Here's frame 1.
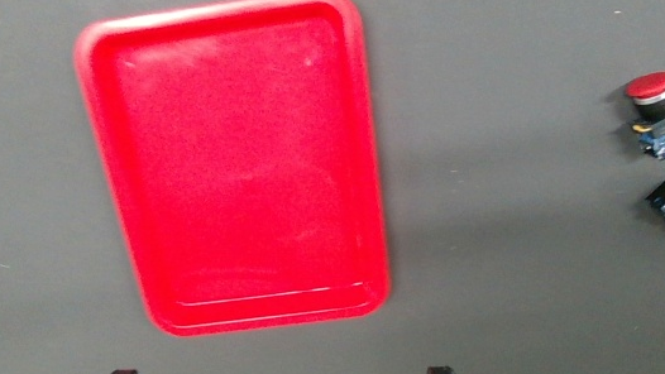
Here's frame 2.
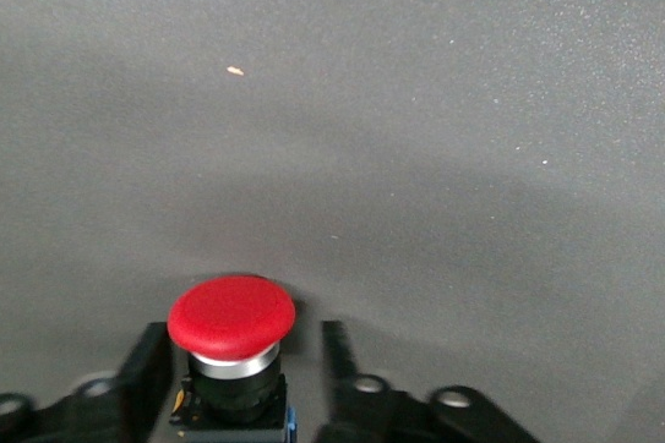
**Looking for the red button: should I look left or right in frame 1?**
right

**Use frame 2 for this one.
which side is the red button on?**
left

